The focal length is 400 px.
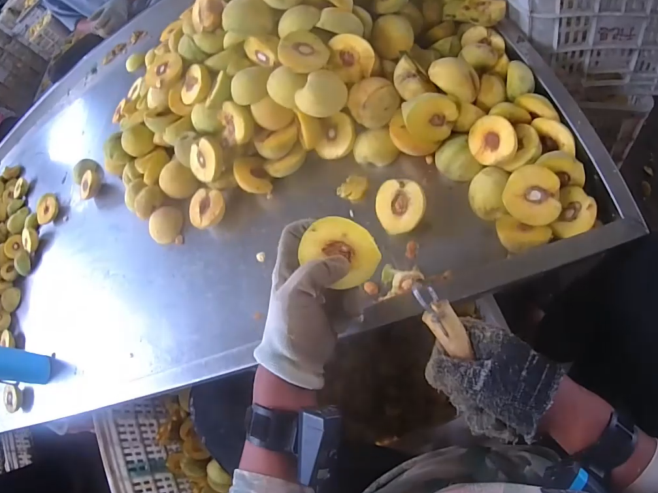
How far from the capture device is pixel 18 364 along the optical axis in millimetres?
581

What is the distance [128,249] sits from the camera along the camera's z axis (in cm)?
64.0

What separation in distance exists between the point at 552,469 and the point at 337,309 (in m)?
0.236

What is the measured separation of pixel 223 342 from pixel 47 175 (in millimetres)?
784

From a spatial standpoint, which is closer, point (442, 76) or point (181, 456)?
point (442, 76)

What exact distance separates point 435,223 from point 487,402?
0.258m

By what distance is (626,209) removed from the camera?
0.345 meters

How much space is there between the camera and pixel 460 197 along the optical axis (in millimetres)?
489

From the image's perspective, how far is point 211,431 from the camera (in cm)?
46.2

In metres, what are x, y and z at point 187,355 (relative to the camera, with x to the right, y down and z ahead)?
(-0.200, 0.149, 0.522)

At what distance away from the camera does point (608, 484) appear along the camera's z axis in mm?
225

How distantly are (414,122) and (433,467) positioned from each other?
0.378 metres

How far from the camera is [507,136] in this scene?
40.8cm

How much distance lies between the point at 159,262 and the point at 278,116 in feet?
0.971

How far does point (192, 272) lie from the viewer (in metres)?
0.570

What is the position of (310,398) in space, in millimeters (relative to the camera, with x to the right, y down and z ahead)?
(-17, 135, 339)

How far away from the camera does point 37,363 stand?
0.620 meters

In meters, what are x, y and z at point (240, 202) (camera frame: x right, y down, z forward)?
(-0.134, -0.069, 0.599)

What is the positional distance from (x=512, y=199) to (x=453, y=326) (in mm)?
177
